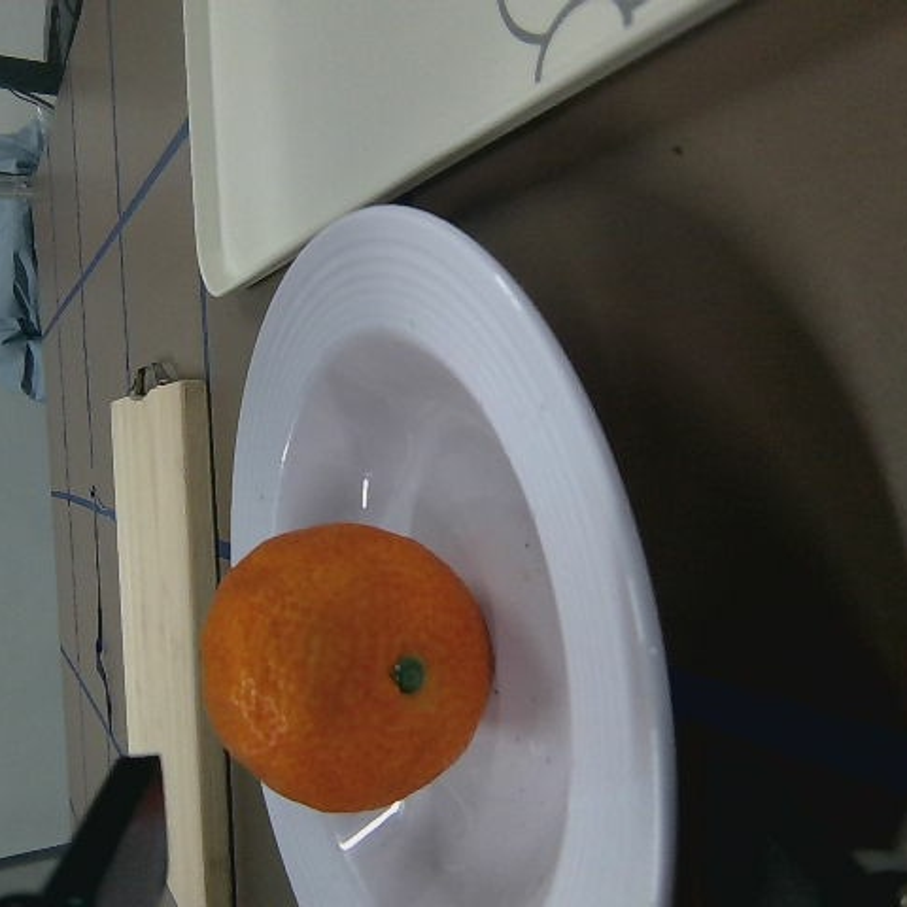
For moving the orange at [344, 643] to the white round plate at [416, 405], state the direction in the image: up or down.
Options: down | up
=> up
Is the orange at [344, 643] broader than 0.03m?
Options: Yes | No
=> Yes
